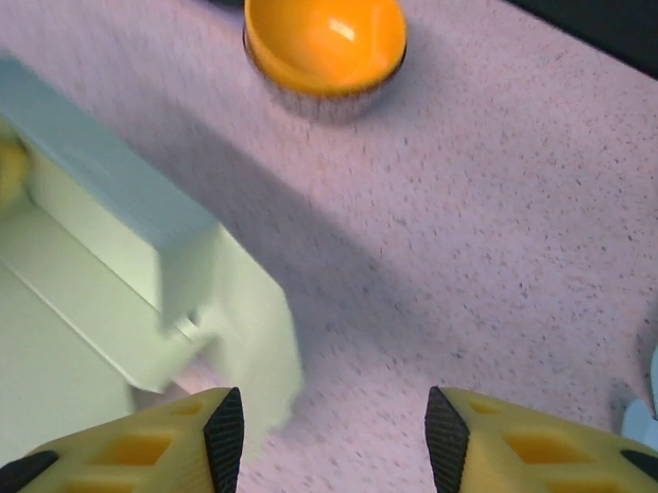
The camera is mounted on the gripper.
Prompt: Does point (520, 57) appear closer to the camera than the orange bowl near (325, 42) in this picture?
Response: no

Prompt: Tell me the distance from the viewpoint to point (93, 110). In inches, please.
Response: 12.9in

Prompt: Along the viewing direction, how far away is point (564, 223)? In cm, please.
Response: 32.2cm

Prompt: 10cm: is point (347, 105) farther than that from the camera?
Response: yes

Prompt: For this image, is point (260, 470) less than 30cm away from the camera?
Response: yes

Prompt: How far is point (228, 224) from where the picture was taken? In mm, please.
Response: 298mm

